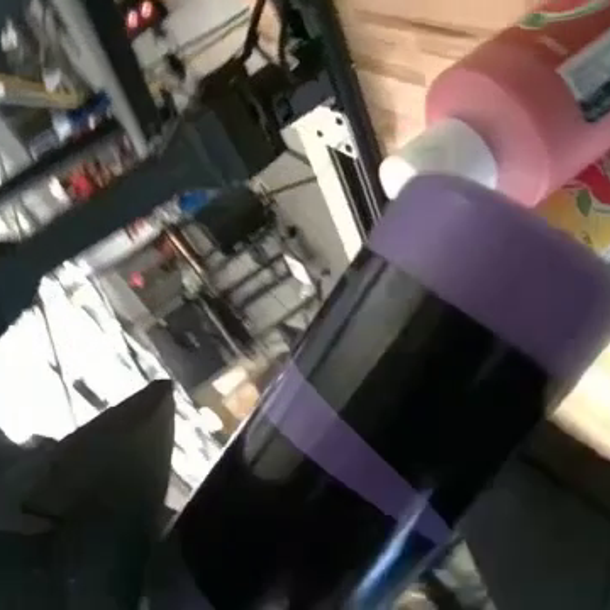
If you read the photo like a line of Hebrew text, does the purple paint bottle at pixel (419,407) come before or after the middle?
before
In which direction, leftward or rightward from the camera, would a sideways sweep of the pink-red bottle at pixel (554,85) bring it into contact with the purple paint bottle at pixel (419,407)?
leftward
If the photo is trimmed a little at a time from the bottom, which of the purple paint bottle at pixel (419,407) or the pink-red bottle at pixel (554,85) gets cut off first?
the purple paint bottle
